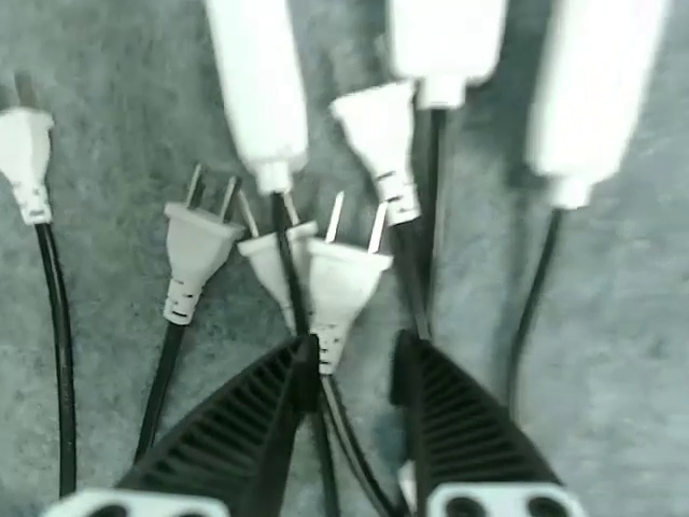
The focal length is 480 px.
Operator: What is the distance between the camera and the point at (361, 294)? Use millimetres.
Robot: 148 millimetres
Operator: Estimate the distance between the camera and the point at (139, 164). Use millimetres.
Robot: 170 millimetres
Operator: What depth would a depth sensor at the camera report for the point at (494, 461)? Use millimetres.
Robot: 83 millimetres
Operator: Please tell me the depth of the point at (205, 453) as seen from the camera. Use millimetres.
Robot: 86 millimetres
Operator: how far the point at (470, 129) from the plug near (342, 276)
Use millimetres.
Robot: 57 millimetres
